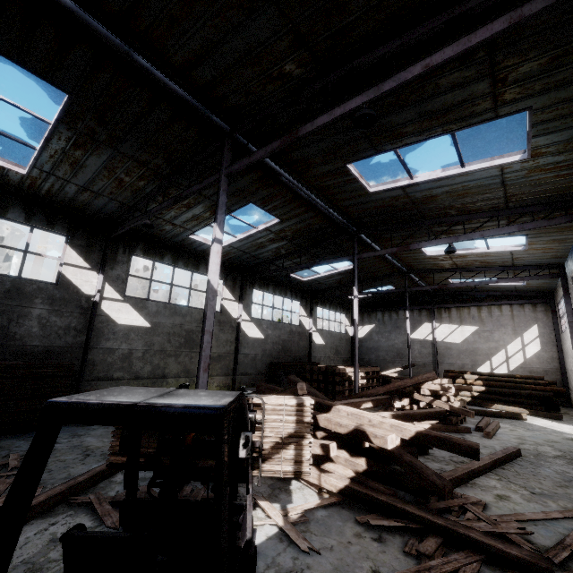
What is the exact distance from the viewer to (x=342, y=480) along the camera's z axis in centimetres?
550

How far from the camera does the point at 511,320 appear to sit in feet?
72.6

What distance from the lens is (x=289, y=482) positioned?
6.14 meters

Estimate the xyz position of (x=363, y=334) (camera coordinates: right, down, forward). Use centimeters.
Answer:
(785, 491, 2939)

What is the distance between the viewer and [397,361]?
1053 inches

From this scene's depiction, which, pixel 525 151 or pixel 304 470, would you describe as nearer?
pixel 304 470

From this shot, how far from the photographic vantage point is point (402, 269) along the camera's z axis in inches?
762

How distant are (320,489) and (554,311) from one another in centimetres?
2386

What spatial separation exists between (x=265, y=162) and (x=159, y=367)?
1073cm

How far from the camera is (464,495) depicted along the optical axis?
5.85m

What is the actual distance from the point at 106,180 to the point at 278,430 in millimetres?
10355

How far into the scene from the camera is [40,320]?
1062 cm

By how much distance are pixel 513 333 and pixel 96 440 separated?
26.6 metres

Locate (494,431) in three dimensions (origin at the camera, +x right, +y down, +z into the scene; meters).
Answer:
(8.04, 5.62, 11.06)

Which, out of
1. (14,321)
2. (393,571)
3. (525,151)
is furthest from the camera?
(14,321)

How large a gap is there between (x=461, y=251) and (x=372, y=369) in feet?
28.4

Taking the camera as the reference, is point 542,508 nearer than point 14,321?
Yes

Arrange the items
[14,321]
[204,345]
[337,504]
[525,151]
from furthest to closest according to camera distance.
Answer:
1. [14,321]
2. [525,151]
3. [204,345]
4. [337,504]

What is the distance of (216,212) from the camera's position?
24.3 ft

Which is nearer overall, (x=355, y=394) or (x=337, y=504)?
(x=337, y=504)

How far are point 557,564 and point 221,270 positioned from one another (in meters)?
16.3

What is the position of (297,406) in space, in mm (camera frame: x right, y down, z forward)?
(155, 1665, 3961)

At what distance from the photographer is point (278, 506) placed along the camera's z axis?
5.16 metres
